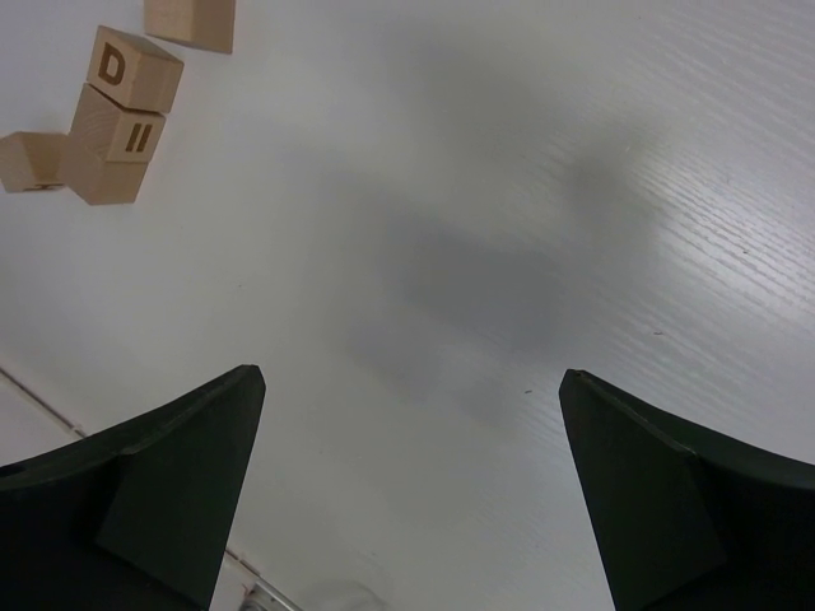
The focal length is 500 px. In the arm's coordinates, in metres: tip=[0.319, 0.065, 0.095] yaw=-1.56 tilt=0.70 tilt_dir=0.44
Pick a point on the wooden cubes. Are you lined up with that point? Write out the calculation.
Wooden cubes: pixel (108, 121)
Where the gripper would land if lowered straight down: (483, 306)
Offset right in the image ≈ -0.196 m
Offset up in the image ≈ 0.095 m
Image right, in the arm's axes = (cos(yaw), sin(yaw)) = (cos(-1.56), sin(-1.56)) = (0.011, -1.000)
Image up, in the arm's axes = (-sin(yaw), cos(yaw)) = (1.000, 0.011)
Move = offset right × image right + offset up × image up = -0.196 × (0.011, -1.000) + 0.095 × (1.000, 0.011) = (0.093, 0.197) m
Goal = tip + move = (0.319, 0.065) + (0.093, 0.197) = (0.412, 0.262) m
Length of the move = √(0.093² + 0.197²) = 0.218 m
Lined up (within 0.02 m)? 0.218 ≥ 0.02, so no
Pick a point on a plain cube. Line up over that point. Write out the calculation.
Plain cube: pixel (32, 162)
Where the gripper would land if lowered straight down: (483, 306)
Offset right in the image ≈ -0.265 m
Offset up in the image ≈ 0.077 m
Image right, in the arm's axes = (cos(yaw), sin(yaw)) = (cos(-1.56), sin(-1.56)) = (0.011, -1.000)
Image up, in the arm's axes = (-sin(yaw), cos(yaw)) = (1.000, 0.011)
Move = offset right × image right + offset up × image up = -0.265 × (0.011, -1.000) + 0.077 × (1.000, 0.011) = (0.074, 0.266) m
Goal = tip + move = (0.319, 0.065) + (0.074, 0.266) = (0.393, 0.331) m
Length of the move = √(0.074² + 0.266²) = 0.276 m
Lined up to begin with (within 0.02 m)? 0.276 ≥ 0.02, so no
